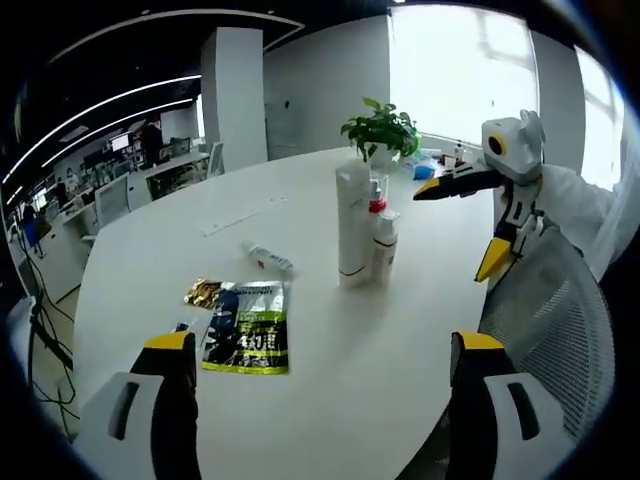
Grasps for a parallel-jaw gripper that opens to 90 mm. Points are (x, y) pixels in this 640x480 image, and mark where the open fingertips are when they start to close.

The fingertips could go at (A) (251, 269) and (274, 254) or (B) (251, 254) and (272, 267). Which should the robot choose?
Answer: A

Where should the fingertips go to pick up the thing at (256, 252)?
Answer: [[243, 268], [274, 251]]

